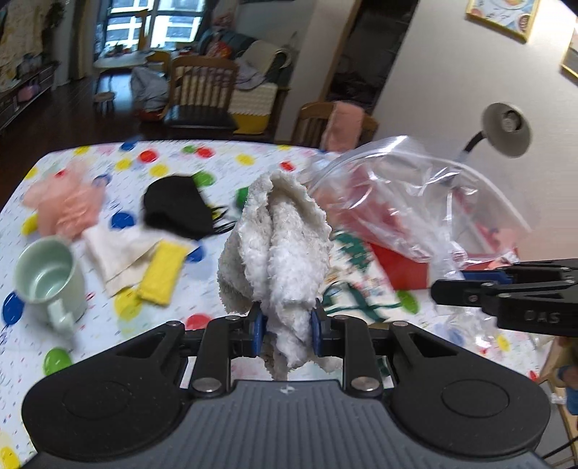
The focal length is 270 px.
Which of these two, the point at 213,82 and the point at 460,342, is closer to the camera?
the point at 460,342

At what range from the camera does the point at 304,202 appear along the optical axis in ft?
0.52

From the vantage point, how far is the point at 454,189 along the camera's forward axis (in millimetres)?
181

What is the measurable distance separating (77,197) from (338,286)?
37.3 centimetres

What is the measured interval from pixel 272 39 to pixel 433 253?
107.19 inches

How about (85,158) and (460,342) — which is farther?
(85,158)

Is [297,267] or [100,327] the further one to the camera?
[100,327]

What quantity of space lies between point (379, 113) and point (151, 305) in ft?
4.23

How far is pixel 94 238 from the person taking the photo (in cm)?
28.5

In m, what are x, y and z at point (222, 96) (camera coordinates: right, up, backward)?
(-0.428, 0.973, -1.616)

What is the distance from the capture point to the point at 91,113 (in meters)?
2.06

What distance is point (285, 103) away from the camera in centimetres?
201.2

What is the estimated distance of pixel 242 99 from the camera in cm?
171.4

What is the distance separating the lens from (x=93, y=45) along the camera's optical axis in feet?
8.56

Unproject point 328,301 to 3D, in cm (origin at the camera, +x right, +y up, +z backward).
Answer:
(5.2, -7.5, -32.1)

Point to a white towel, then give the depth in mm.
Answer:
(277,245), 138 mm

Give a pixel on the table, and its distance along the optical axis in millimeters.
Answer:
[108,324], 253 millimeters

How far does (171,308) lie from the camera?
29.6 centimetres

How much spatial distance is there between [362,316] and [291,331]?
0.22 m
